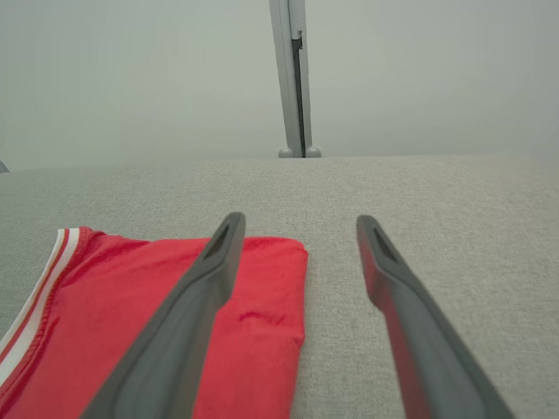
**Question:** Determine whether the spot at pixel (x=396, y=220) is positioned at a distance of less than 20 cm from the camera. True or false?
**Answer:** false

